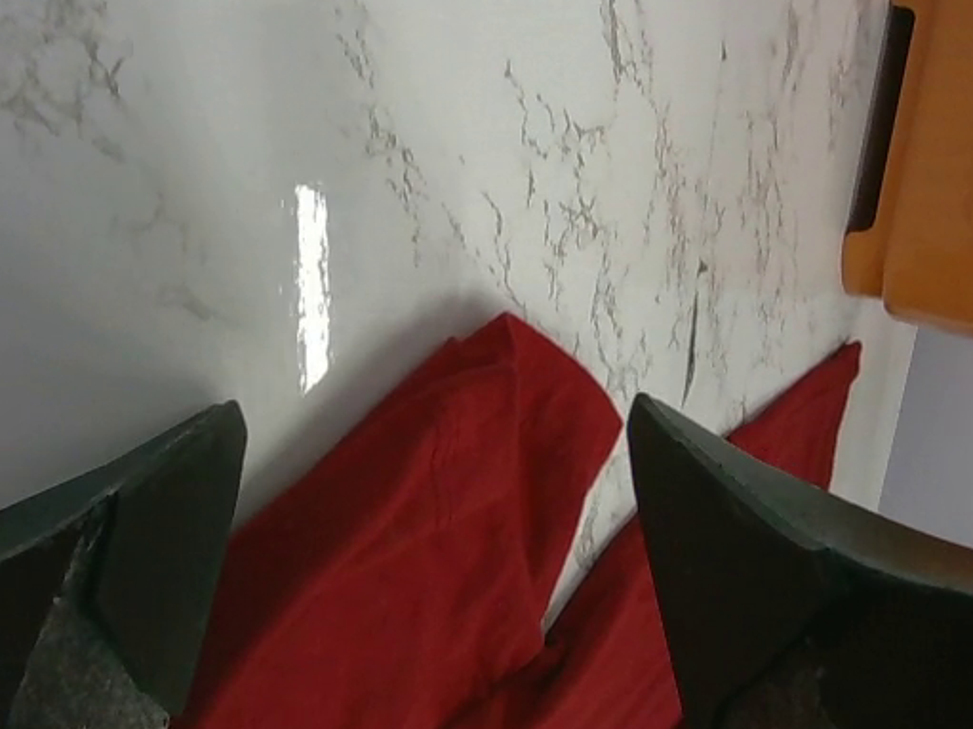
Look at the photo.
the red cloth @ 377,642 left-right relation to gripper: left
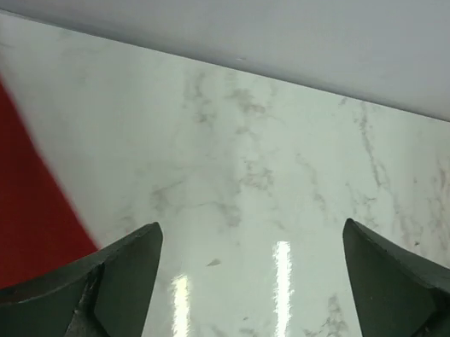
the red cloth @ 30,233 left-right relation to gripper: left
